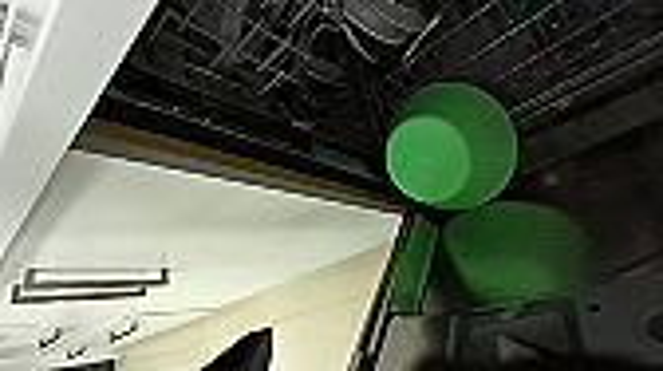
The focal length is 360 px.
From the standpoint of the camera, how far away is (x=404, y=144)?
0.63m

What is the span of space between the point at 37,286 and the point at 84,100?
0.55 meters

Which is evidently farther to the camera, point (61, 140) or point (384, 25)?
point (384, 25)

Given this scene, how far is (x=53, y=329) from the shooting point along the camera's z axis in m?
1.20

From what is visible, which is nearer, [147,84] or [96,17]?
[96,17]

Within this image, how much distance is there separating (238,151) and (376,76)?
0.45 metres

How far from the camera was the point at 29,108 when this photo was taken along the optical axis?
0.804 ft

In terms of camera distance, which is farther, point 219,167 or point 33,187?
point 219,167

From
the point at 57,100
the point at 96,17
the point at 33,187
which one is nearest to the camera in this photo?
the point at 96,17

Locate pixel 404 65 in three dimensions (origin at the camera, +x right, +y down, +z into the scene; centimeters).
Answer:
(16.7, -27.2, 80.5)

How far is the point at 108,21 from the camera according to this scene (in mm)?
196

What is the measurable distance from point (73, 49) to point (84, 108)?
61mm

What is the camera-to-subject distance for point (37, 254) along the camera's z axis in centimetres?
56.2

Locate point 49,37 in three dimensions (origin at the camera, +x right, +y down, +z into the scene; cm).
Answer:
(-15.2, -8.0, 19.3)

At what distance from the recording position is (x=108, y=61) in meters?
0.22

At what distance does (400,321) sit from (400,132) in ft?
1.09

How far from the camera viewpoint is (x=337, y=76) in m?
0.80

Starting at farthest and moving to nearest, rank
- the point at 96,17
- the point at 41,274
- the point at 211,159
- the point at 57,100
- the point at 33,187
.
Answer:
the point at 41,274 → the point at 211,159 → the point at 33,187 → the point at 57,100 → the point at 96,17

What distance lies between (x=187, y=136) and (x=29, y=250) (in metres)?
0.36

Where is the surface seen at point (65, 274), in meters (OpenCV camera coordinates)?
(-0.496, 0.167, 0.666)

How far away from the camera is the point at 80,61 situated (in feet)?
0.72

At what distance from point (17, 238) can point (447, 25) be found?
0.83m

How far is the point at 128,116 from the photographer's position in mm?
368
